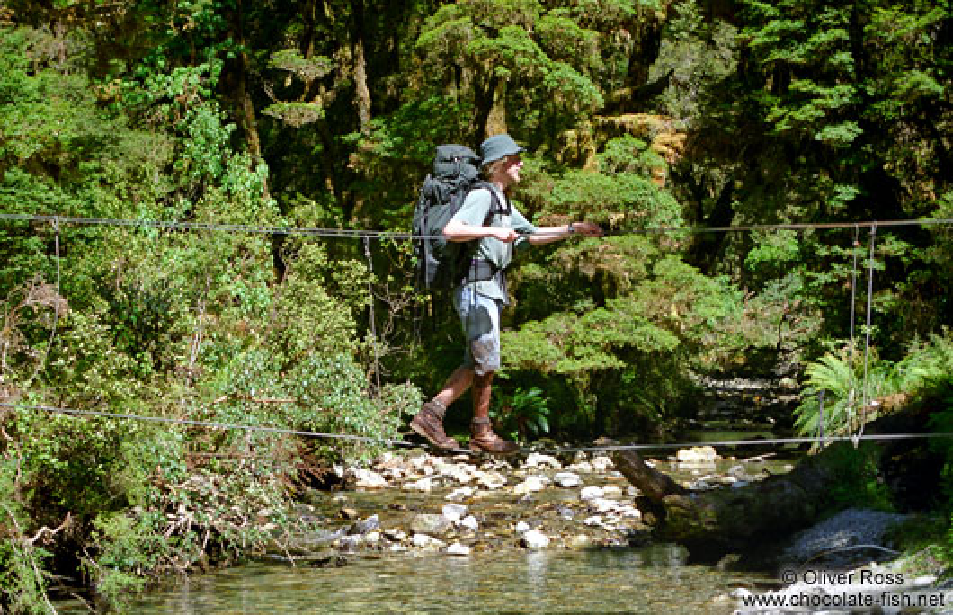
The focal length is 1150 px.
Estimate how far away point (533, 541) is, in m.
13.574
